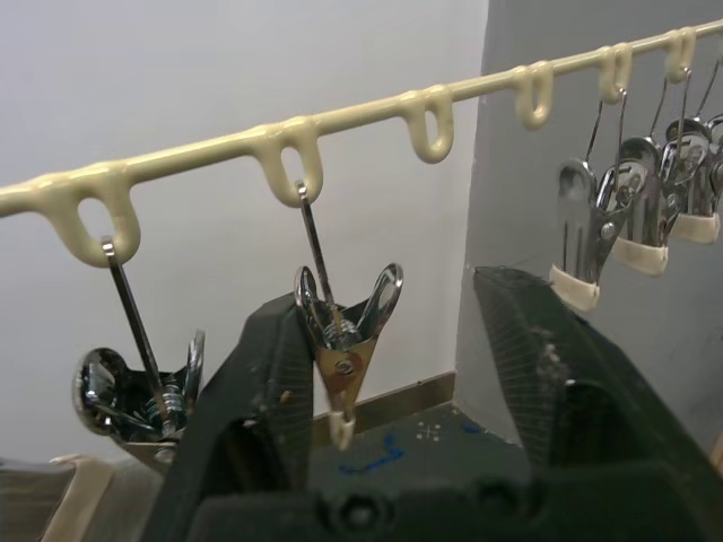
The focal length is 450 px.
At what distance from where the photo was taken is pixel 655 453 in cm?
6.0

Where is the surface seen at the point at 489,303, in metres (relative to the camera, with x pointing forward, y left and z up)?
(0.094, -0.026, -0.008)

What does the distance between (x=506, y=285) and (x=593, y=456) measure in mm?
33

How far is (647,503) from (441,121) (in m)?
0.11

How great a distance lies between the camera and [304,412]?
0.08m

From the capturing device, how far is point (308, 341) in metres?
0.09

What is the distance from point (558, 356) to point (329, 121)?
0.08 meters

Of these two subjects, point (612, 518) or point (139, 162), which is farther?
point (139, 162)

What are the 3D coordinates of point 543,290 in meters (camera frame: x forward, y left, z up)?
(0.085, -0.033, -0.004)

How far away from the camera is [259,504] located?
0.06 meters

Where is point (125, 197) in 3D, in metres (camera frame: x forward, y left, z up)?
(0.106, 0.058, 0.017)

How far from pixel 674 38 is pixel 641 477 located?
0.648 feet

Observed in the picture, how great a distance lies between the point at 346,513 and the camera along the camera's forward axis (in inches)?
2.16

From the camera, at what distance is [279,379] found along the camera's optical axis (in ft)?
0.24

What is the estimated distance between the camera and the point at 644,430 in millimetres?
63

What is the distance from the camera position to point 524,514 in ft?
0.17

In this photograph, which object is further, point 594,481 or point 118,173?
point 118,173

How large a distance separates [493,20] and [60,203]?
84.9 cm

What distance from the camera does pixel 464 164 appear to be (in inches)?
34.89

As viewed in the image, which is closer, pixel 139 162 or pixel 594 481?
pixel 594 481
